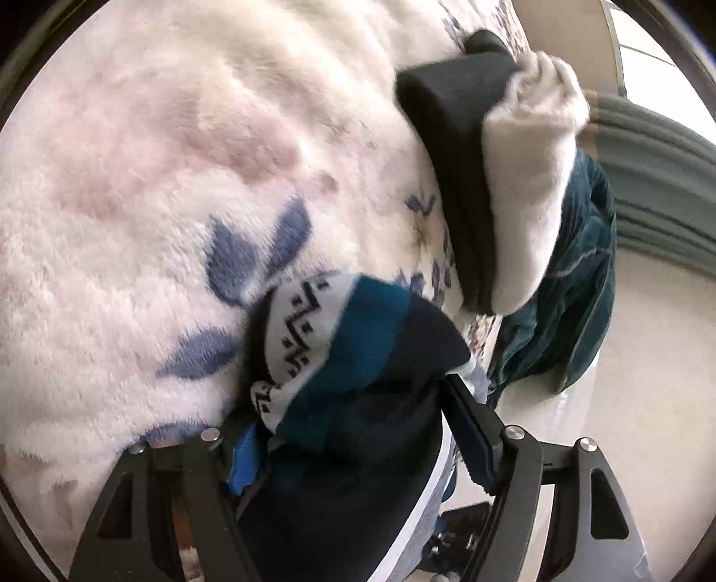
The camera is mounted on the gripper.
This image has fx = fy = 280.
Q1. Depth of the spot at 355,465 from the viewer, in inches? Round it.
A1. 3 inches

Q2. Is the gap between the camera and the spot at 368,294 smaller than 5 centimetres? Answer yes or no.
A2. no

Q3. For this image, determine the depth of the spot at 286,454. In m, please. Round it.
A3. 0.09 metres

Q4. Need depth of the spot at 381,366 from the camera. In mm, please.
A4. 88 millimetres

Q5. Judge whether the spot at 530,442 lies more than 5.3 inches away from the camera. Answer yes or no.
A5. no

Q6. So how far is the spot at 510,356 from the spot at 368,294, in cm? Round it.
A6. 69 centimetres

